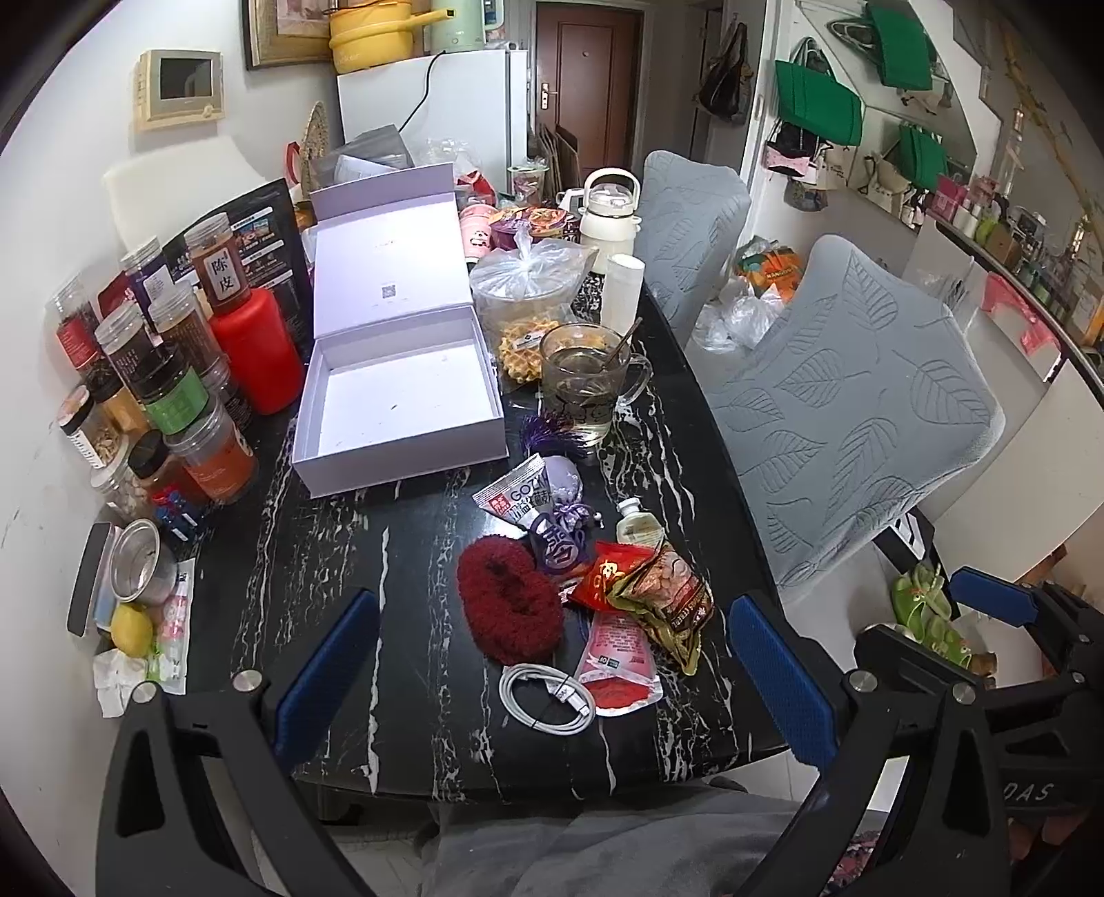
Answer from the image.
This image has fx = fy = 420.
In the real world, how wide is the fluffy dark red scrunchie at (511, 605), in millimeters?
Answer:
71 mm
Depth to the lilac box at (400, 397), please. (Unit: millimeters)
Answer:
496 mm
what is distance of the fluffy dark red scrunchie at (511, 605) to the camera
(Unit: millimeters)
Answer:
308 mm
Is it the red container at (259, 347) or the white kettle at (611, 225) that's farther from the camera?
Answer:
The white kettle
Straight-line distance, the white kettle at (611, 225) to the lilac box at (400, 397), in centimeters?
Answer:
44.5 cm
